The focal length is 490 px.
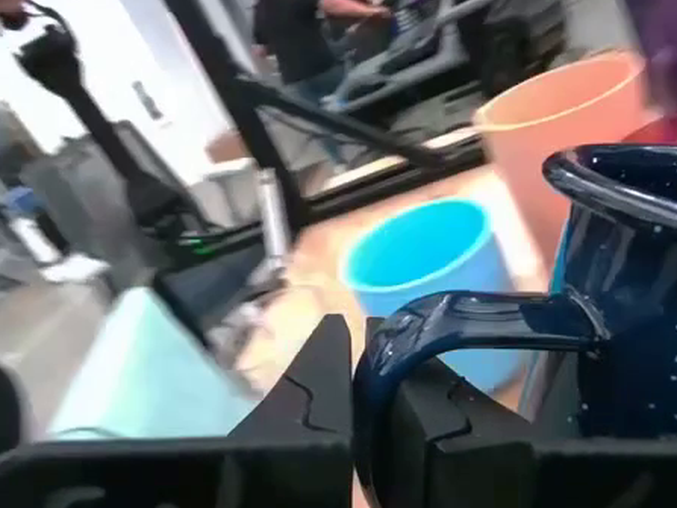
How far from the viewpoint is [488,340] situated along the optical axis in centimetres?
8.4

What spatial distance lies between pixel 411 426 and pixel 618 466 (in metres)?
0.036

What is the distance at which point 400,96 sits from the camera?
103.7cm

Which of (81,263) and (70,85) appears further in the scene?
(81,263)

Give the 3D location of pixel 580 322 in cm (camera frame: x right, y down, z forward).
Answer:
(4.4, 1.2, 9.1)

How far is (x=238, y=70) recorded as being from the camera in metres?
0.657

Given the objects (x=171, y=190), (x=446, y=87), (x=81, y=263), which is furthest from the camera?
(x=81, y=263)

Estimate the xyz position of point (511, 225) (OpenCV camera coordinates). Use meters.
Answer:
(0.175, -0.029, 0.508)

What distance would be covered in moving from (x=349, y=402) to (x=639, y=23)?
27.2cm

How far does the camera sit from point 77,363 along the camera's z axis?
3.064 metres

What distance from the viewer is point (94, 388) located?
0.565ft

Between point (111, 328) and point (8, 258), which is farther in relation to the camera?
point (8, 258)

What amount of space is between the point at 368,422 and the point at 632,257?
2.07 inches

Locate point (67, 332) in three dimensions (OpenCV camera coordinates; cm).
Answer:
(-205.8, 59.8, 364.0)

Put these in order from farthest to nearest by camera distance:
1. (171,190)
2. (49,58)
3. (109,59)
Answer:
(109,59), (171,190), (49,58)

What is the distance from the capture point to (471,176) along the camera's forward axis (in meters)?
0.649

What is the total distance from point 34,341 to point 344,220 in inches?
158.75

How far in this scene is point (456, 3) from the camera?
0.959 metres

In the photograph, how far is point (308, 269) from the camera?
2.087 feet

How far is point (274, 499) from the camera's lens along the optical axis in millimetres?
35

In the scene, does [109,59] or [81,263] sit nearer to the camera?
[81,263]

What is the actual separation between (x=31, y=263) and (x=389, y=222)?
5958mm

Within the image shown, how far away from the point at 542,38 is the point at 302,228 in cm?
40.5
